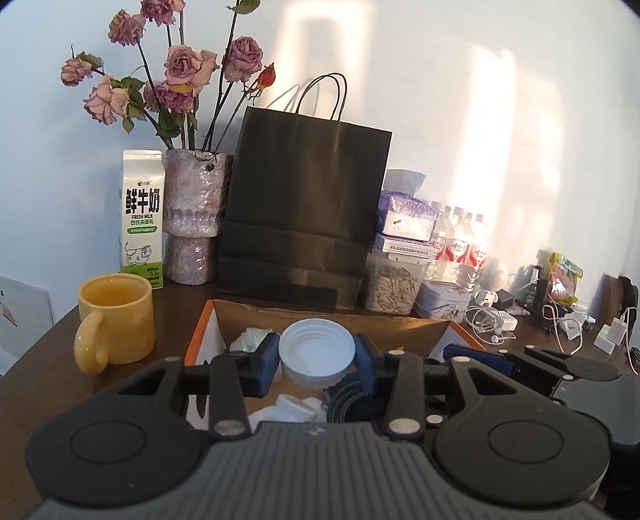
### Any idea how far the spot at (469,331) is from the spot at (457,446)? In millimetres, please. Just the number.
563

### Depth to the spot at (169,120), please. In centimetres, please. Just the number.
40.9

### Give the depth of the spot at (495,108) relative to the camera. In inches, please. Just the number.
22.1

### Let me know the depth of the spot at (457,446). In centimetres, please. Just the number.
4.9

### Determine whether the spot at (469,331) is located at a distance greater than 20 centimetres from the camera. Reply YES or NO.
YES

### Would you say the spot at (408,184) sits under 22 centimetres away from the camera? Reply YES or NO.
NO

